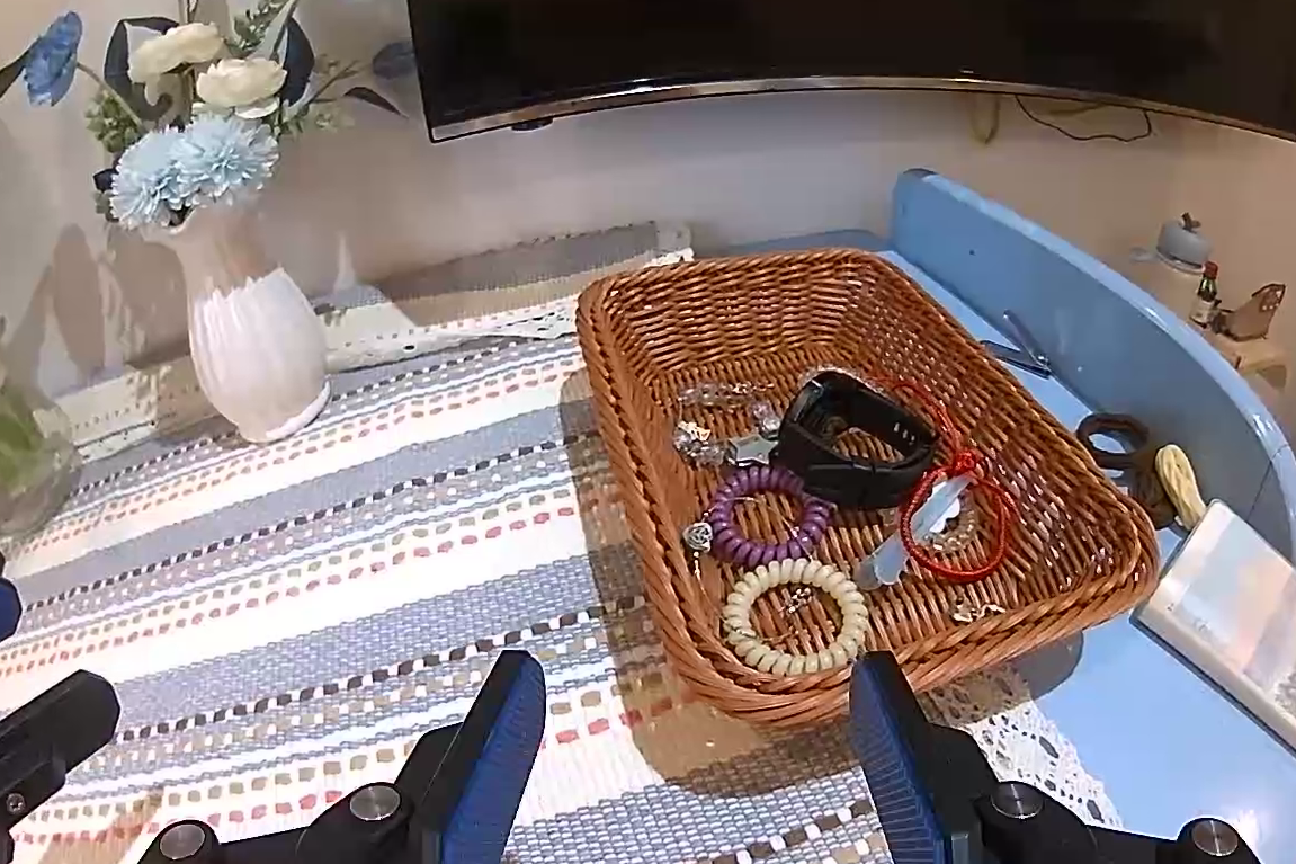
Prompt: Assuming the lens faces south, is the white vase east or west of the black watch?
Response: east

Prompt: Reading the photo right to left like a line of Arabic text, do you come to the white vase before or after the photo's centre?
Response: after

